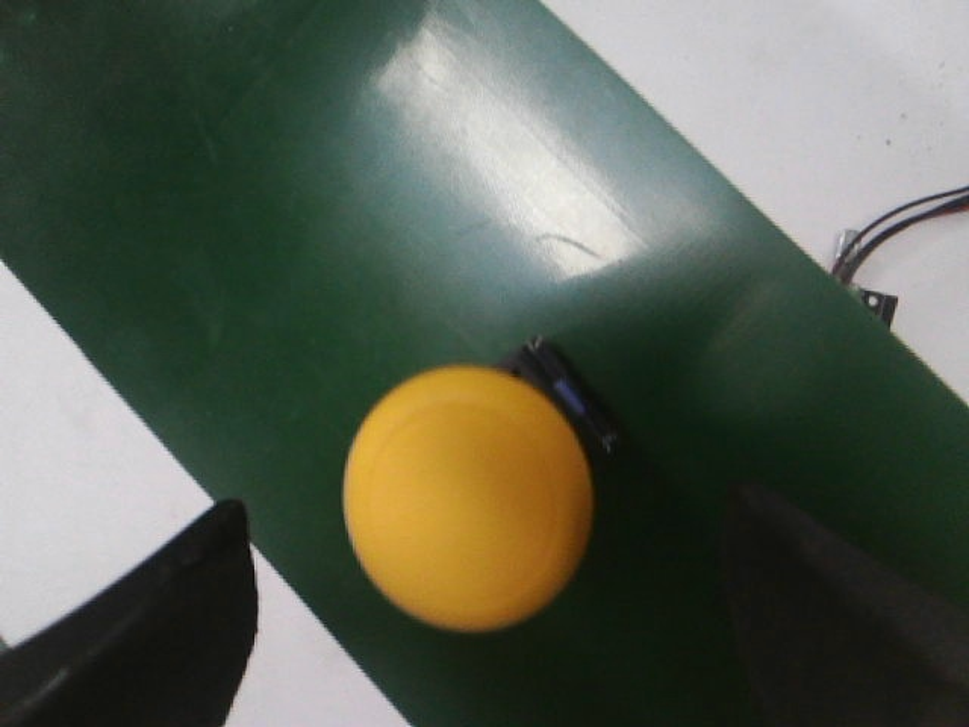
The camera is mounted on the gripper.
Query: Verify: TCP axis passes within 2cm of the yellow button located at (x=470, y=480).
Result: Yes.
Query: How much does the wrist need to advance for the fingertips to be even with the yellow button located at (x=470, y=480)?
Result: Around 0.2in.
